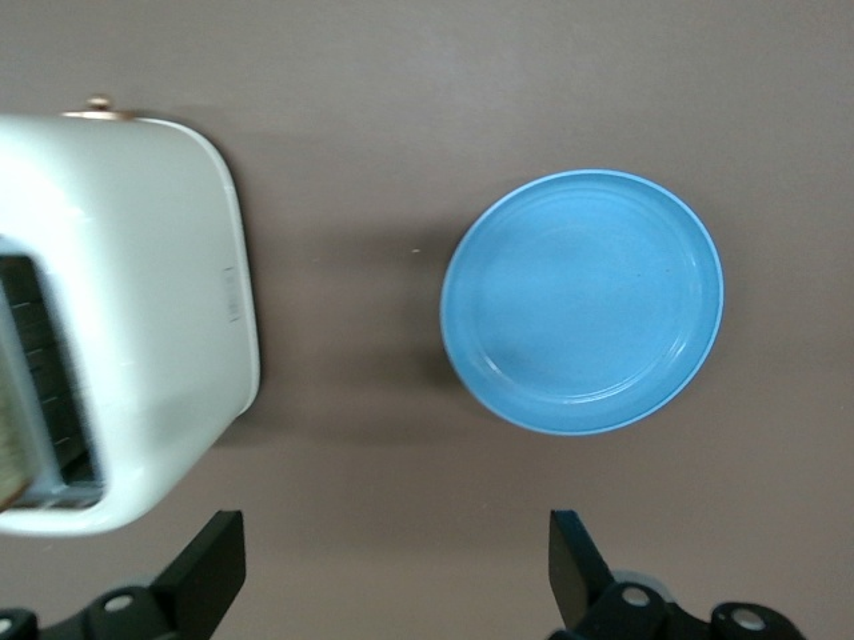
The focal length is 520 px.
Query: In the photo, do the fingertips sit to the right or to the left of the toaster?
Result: Right
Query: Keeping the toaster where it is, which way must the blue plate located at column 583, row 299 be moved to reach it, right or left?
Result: Left
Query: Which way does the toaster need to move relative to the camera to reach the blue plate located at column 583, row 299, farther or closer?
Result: Farther
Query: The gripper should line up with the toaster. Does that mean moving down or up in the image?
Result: Up
